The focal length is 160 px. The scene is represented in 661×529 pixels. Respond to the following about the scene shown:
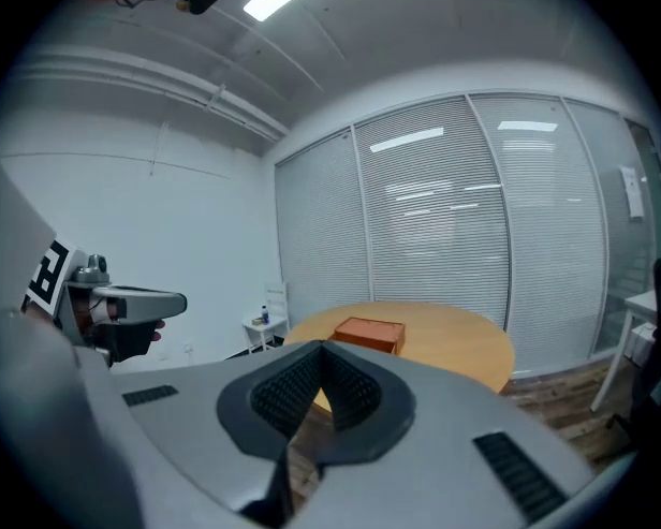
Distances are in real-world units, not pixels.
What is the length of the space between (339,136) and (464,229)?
1.436 metres

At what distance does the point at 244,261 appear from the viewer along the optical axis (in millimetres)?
1822

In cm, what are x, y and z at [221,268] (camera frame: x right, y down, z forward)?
(-119.2, 4.8, 157.6)

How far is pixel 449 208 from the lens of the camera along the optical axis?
1.016 metres

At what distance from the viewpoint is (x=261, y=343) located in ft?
6.328

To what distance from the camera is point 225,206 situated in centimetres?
162.1

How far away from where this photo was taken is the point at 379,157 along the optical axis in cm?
123.4

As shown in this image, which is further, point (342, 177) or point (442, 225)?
point (342, 177)

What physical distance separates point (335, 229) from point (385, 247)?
508 millimetres

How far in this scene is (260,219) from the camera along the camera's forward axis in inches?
79.94

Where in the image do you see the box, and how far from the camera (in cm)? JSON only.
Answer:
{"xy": [369, 332], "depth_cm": 58.3}

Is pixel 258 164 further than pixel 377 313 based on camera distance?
Yes

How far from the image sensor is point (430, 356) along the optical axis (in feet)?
1.506

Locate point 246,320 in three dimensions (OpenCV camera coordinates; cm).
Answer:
(-101.1, 67.4, 176.3)

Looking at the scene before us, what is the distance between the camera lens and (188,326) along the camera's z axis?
1218 millimetres

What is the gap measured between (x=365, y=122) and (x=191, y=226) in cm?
199.1

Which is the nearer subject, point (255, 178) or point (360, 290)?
point (360, 290)

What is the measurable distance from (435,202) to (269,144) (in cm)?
224.7
